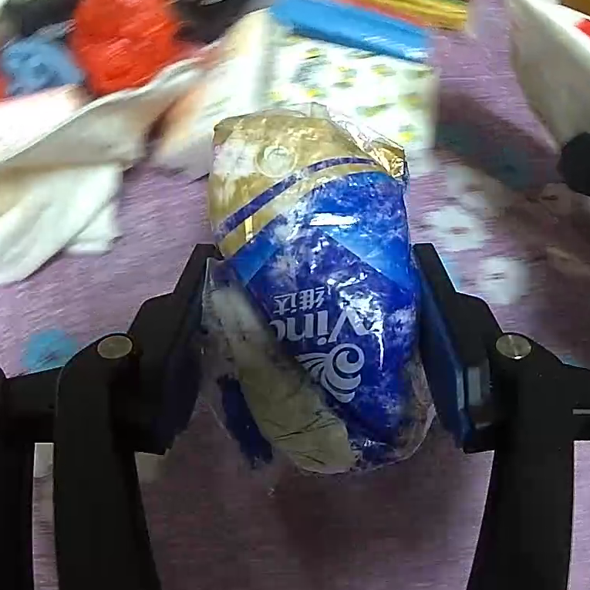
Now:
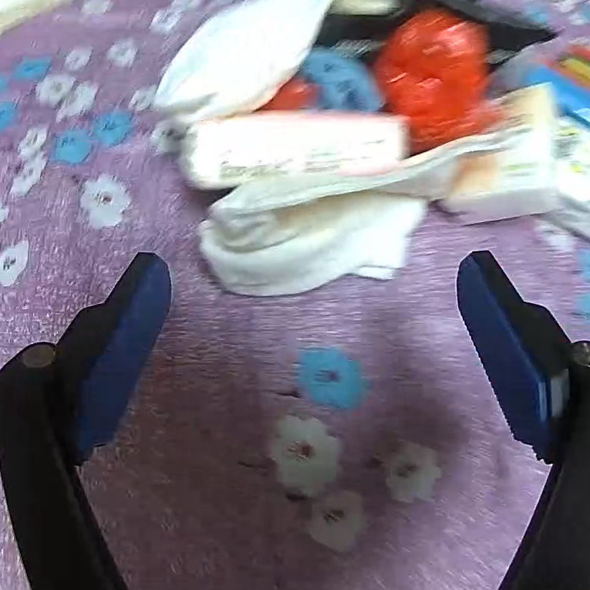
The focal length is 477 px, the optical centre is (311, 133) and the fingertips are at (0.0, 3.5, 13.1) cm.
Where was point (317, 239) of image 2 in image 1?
[8, 221]
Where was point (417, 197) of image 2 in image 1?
[109, 162]
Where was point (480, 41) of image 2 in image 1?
out of view
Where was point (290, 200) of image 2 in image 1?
out of view
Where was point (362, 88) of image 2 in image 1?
[60, 67]
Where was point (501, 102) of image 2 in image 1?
[220, 43]
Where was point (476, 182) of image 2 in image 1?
[176, 132]
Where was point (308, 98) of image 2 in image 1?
[1, 89]
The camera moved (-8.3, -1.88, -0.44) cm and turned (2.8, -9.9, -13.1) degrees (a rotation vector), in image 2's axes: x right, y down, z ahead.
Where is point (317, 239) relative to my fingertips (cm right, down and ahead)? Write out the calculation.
In image 1: (8, 221)
Lens distortion: too large to triangulate
Estimated depth ≈ 15.5 cm
Right of the camera = (x − centre x) × depth ÷ focal length = (317 − 311) × 15.5 ÷ 477 = 0.2 cm
Down from the camera = (y − centre y) × depth ÷ focal length = (239 − 133) × 15.5 ÷ 477 = 3.4 cm
Offset = (right, down, depth) − fingertips = (0.2, 3.4, 15.5) − (0.0, 3.5, 13.1) = (0.2, -0.1, 2.4) cm
Would closing now pinch that exact spot? no
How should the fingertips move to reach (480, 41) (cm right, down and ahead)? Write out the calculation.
In image 1: out of view, so can't triangulate
Estimated depth ≈ 18.2 cm
Right of the camera ≈ 6.8 cm
Down from the camera ≈ -3.7 cm
Offset = (right, down, depth) − fingertips = (6.8, -3.7, 18.2) − (0.0, 3.5, 13.1) = (6.8, -7.2, 5.1) cm
Would closing now pinch that exact spot? no
